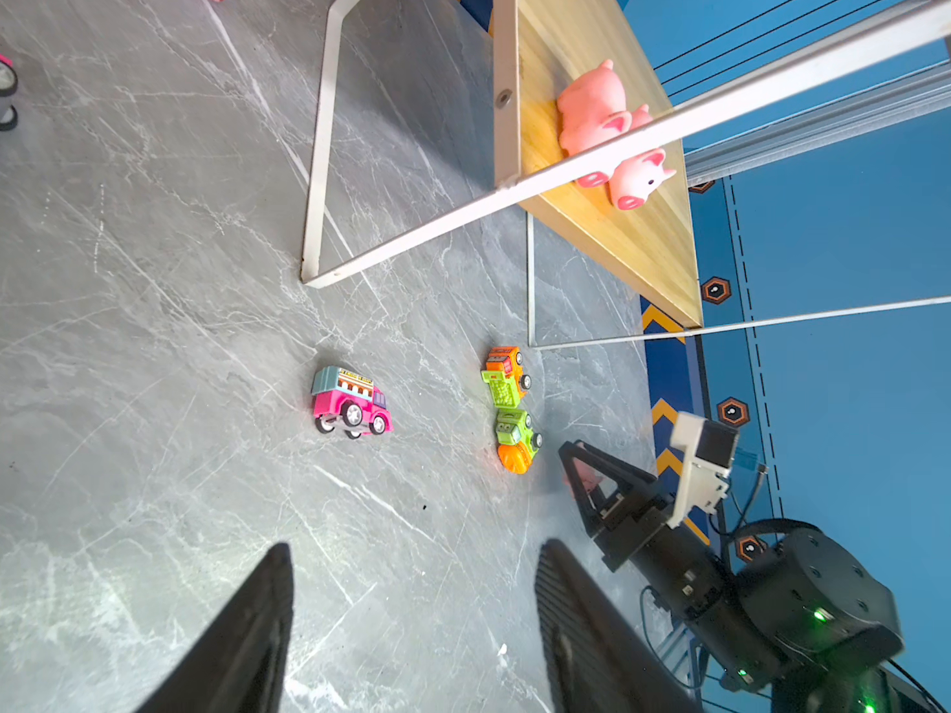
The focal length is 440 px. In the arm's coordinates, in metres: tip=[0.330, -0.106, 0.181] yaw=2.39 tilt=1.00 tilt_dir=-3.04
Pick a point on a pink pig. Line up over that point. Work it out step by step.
Pink pig: pixel (592, 105)
Spot straight below the gripper: (160, 492)
Error right in the image ≈ 0.099 m
Error up in the image ≈ 0.154 m
Image right, in the arm's axes = (cos(yaw), sin(yaw)) = (cos(2.39), sin(2.39)) = (-0.731, 0.683)
Image up, in the arm's axes = (-sin(yaw), cos(yaw)) = (-0.683, -0.731)
Move = error right × image right + error up × image up = 0.099 × (-0.731, 0.683) + 0.154 × (-0.683, -0.731) = (-0.178, -0.045) m
Target = tip + move = (0.330, -0.106) + (-0.178, -0.045) = (0.152, -0.151) m
Distance to move = √((-0.178)² + (-0.045)²) = 0.184 m
Lined up already (within 0.02 m)? 0.184 ≥ 0.02, so no
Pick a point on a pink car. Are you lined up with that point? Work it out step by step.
Pink car: pixel (350, 404)
Spot straight below the gripper: (160, 492)
Error right in the image ≈ 0.088 m
Error up in the image ≈ 0.040 m
Image right, in the arm's axes = (cos(yaw), sin(yaw)) = (cos(2.39), sin(2.39)) = (-0.731, 0.683)
Image up, in the arm's axes = (-sin(yaw), cos(yaw)) = (-0.683, -0.731)
Move = error right × image right + error up × image up = 0.088 × (-0.731, 0.683) + 0.040 × (-0.683, -0.731) = (-0.092, 0.031) m
Target = tip + move = (0.330, -0.106) + (-0.092, 0.031) = (0.238, -0.075) m
Distance to move = √((-0.092)² + 0.031²) = 0.097 m
Lined up (within 0.02 m)? 0.097 ≥ 0.02, so no
